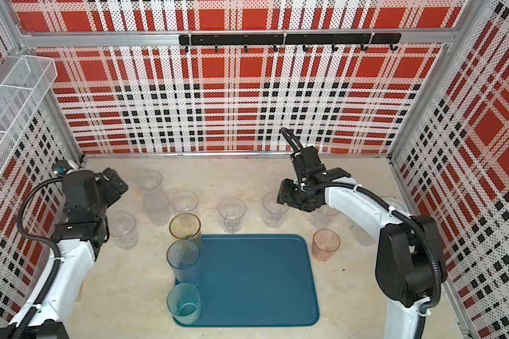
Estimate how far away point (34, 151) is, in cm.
100.8
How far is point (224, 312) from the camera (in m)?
0.856
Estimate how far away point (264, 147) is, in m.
1.273
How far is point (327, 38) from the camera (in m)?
0.921
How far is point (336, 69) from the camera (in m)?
1.020
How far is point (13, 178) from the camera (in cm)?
90.7
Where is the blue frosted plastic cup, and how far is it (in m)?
(183, 255), 0.893 m
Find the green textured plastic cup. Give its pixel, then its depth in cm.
(184, 301), 87.1 cm
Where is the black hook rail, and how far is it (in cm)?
(244, 40), 89.7 cm
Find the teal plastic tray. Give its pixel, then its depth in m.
(272, 282), 0.916 m
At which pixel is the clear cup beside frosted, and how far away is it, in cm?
(182, 200), 106.9 cm
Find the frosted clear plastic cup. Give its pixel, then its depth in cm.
(156, 203), 99.0 cm
